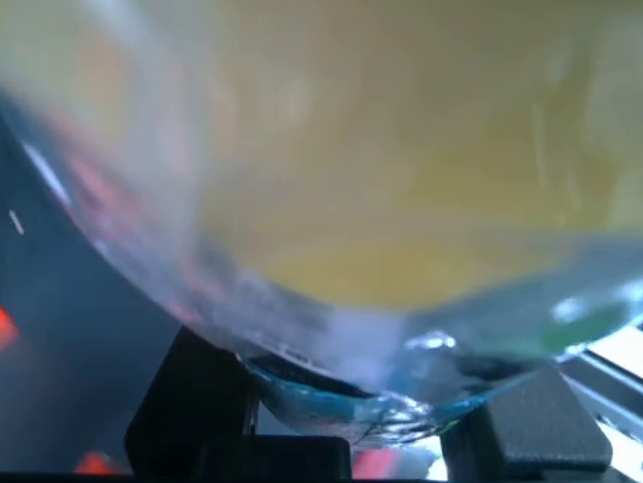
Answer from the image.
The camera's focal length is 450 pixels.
(1) How far is point (106, 385) from me, looking through this camera in meters? Reply in plain English.
Solution: The depth is 0.30 m.
(2) Point (103, 415) — depth in meters? Reply in plain English.
Solution: The camera is 0.29 m from point (103, 415).
(3) Where along the depth axis is point (158, 326), counting from the camera in meters? Reply in plain English.
Solution: Around 0.33 m.
(4) Tell me how far into the scene point (114, 404) sits, measured from the camera. In meters, please. Reply in plain English.
Solution: That's 0.30 m.
(5) Please tell me the depth of point (22, 324) as seen from the camera. In meters, please. Reply in plain English.
Solution: Close to 0.31 m.
(6) Give the 3D distance separating point (106, 385) and point (2, 293). In meters, please. Reply in plain English.
Solution: Around 0.10 m, point to point.
(7) Give the depth of point (2, 293) relative to the camera. In meters, please. Reply in plain English.
Solution: Maybe 0.31 m.
(8) How far is point (33, 311) from me, looking through this camera in meters? Reply in plain English.
Solution: About 0.32 m from the camera.
